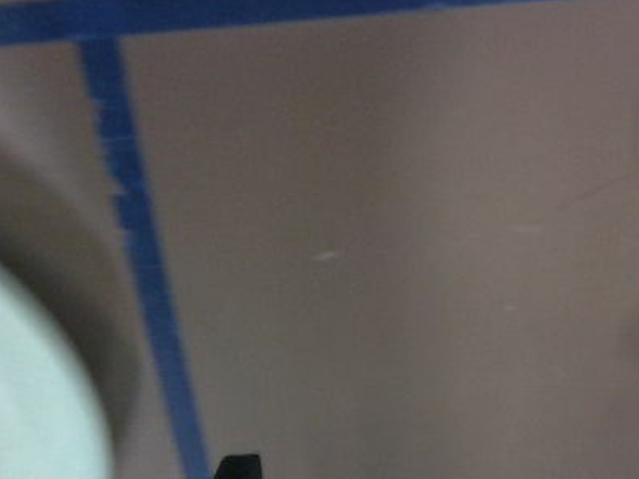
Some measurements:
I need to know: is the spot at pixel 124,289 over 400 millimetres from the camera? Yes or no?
No
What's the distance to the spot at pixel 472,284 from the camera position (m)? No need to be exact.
0.23 metres
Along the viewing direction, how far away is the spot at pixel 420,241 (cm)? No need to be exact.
22 centimetres
